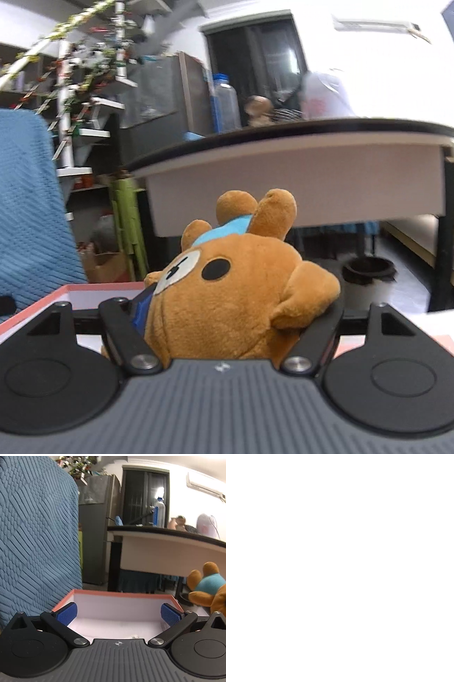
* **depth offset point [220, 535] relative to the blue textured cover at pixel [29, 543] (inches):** 65.0
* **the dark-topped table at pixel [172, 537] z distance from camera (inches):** 16.9
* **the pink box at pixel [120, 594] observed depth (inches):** 16.0
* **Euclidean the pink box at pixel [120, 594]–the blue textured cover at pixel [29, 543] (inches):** 11.8
